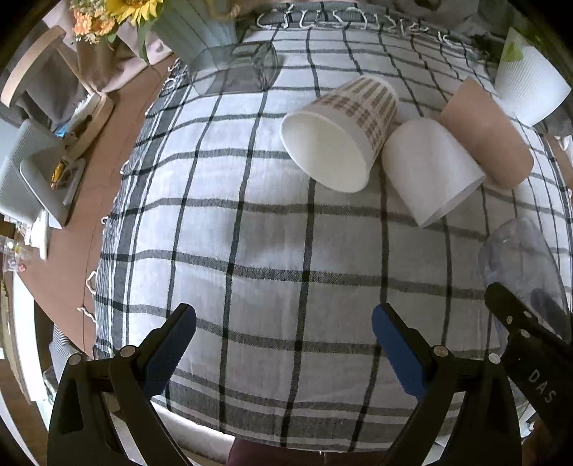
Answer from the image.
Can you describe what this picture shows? A black two-fingered gripper hovers over a table with a checked cloth, where several cups lie on their sides near a vase of flowers.
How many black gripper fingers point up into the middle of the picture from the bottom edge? Two black gripper fingers point up into the picture.
Which one's nearer, the cloth at <250, 233> or the surface at <387, 119>? Reply in plain English. The closer one is the surface at <387, 119>.
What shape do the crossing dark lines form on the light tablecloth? The crossing lines form rectangles in a grid.
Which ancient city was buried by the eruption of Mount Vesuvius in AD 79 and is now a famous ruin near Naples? The city was Pompeii.
